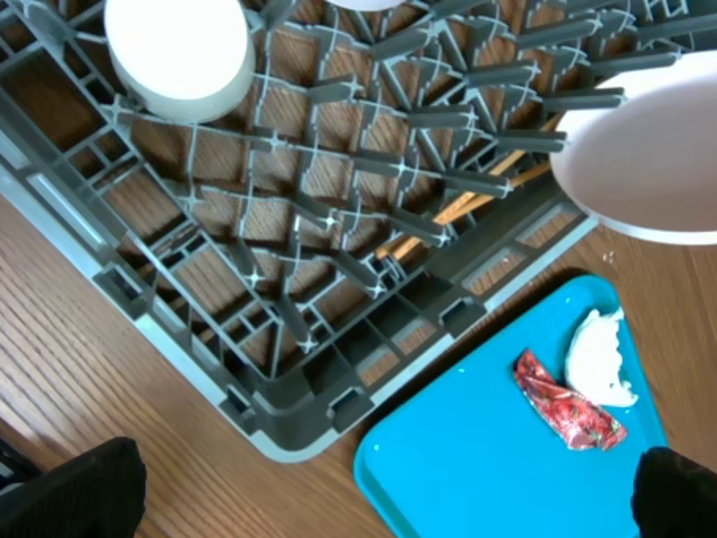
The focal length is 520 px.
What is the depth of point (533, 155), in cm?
39.8
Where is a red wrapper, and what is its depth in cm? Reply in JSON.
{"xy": [577, 418], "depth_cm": 50.6}
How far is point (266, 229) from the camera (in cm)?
36.8
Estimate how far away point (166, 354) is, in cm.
27.1
